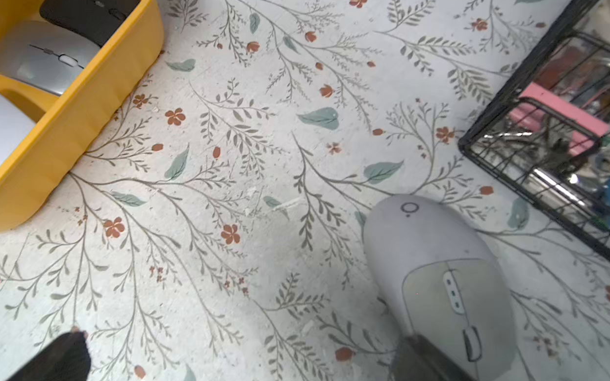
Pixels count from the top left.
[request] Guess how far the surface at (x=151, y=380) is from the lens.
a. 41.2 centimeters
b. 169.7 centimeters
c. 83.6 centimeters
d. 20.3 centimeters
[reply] d.
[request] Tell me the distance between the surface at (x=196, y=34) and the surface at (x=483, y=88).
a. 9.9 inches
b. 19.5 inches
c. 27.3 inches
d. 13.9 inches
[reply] a.
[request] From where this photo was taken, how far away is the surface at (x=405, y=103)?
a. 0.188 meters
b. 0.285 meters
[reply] b.
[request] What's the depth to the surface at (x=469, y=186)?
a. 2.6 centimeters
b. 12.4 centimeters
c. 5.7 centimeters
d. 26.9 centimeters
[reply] d.
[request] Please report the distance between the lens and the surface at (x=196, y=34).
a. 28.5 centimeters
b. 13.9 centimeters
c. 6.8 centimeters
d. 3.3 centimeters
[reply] a.
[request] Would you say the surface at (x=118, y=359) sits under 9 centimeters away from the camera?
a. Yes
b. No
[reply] b.
